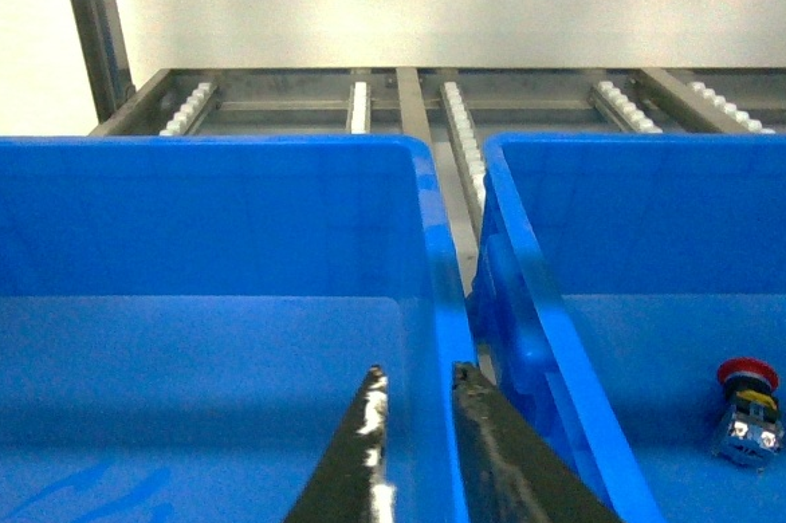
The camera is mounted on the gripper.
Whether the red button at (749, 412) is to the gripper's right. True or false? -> True.
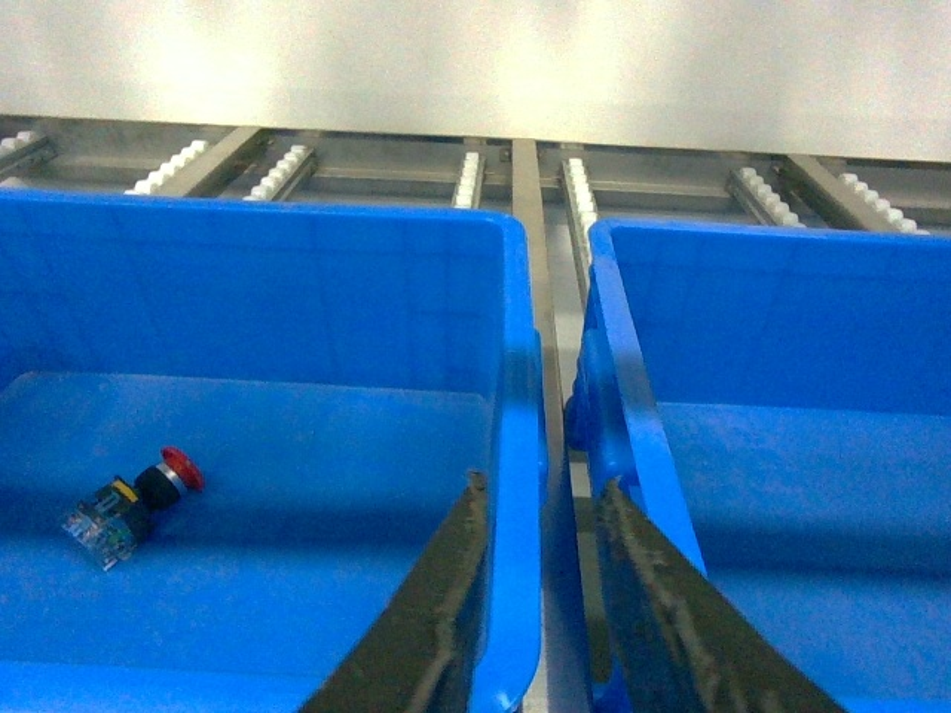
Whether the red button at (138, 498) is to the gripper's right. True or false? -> False.
